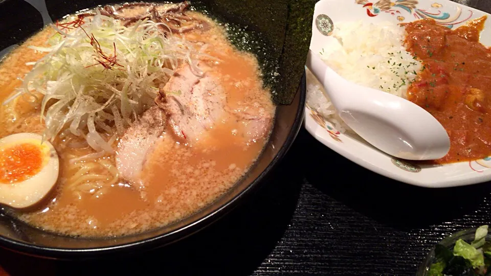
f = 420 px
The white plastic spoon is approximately 4.0 centimeters in width.
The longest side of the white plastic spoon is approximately 12.4 centimeters.
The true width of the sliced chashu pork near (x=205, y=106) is 5.2 centimeters.
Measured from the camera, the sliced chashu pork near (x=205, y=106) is 32.6 centimeters away.
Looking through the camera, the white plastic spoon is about 31.3 centimeters away.
